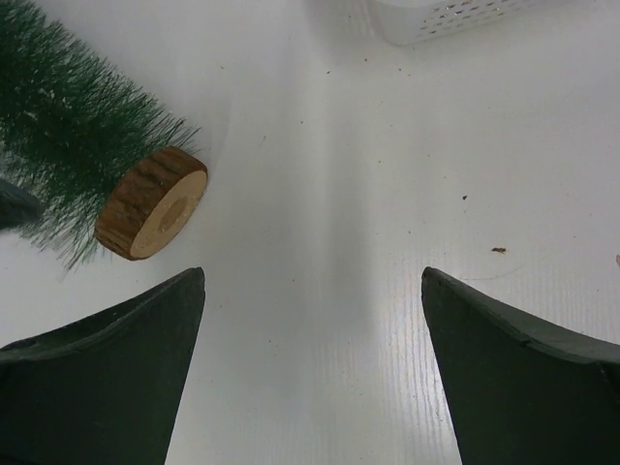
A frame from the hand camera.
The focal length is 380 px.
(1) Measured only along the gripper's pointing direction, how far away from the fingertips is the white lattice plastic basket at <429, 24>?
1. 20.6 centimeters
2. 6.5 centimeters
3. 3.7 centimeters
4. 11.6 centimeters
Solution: 1
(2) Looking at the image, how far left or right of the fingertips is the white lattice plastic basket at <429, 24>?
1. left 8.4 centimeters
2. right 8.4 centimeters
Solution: 2
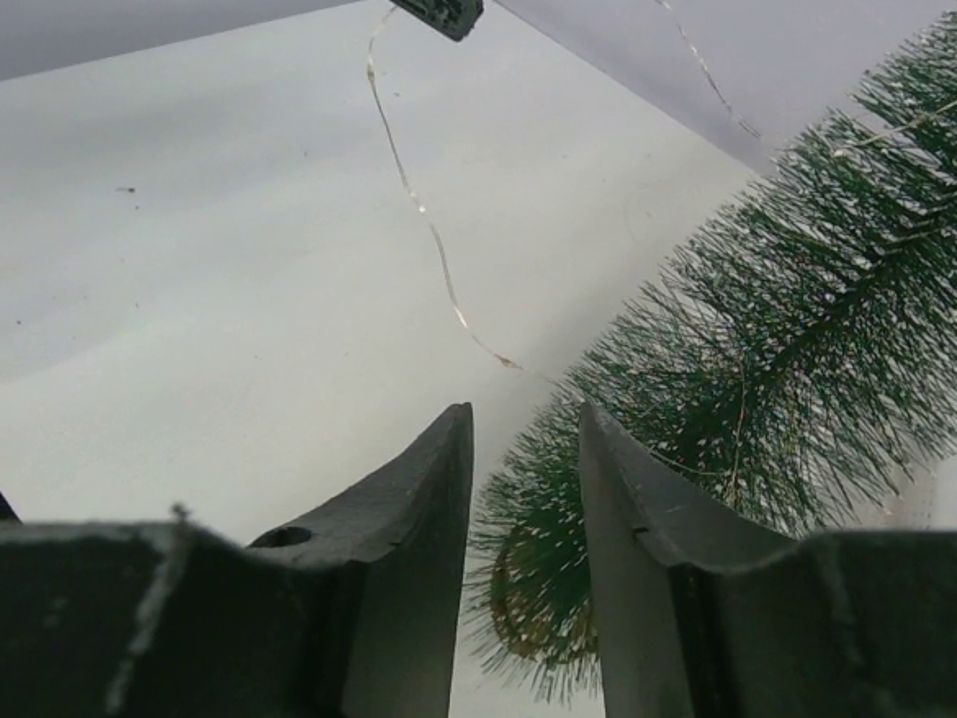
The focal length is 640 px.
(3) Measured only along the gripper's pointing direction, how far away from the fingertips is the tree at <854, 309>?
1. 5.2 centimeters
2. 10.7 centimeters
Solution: 1
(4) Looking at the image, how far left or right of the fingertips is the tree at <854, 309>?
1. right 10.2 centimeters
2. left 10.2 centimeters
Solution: 1
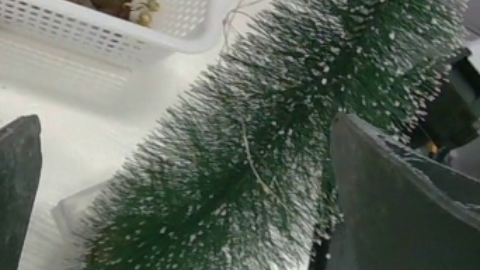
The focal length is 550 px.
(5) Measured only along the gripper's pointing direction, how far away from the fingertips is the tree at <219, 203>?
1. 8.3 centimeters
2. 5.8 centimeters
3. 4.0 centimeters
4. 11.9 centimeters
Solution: 3
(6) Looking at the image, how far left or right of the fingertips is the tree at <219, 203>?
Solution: Right 1.6 centimeters
